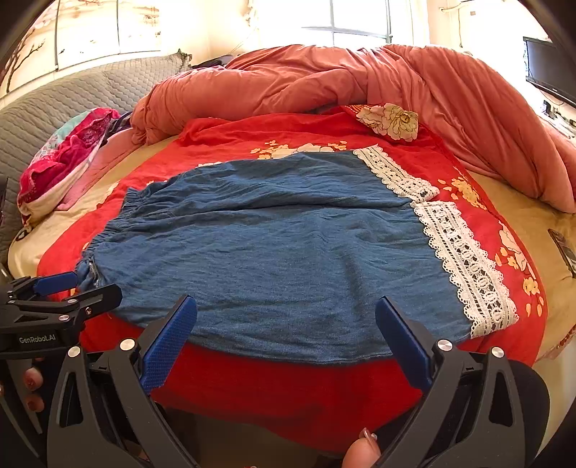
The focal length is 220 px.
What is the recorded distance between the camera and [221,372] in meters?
0.14

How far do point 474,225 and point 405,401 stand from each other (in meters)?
0.24

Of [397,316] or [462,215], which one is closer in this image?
[397,316]

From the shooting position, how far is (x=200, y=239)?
242 millimetres

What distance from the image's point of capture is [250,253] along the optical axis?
0.714ft

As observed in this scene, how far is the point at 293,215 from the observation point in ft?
0.87

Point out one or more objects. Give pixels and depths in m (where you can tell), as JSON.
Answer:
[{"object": "bunched orange duvet", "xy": [360, 83], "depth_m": 0.476}, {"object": "grey quilted headboard", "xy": [72, 94]}]

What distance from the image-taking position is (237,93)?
1.889ft

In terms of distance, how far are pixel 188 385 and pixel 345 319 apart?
0.472ft

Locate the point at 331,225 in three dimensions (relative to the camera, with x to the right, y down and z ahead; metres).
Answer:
(0.050, -0.012, 0.240)

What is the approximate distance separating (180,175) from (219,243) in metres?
0.24

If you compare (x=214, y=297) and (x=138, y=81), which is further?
(x=138, y=81)

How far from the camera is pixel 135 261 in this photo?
0.20 meters

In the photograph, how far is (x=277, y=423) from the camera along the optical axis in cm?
13.9

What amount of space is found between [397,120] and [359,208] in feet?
1.09

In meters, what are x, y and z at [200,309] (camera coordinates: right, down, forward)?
(-0.072, 0.062, 0.170)

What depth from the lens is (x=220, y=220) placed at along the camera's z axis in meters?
0.27

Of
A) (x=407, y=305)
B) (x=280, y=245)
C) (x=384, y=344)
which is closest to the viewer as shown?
(x=384, y=344)
